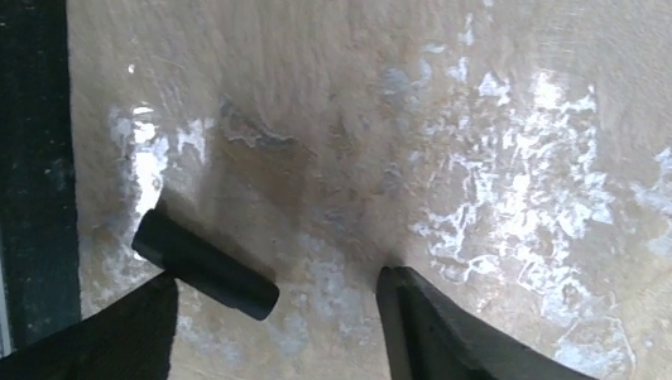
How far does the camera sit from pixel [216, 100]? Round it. 13 centimeters
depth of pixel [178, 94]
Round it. 13 centimeters
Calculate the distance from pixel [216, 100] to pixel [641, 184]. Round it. 11 centimeters
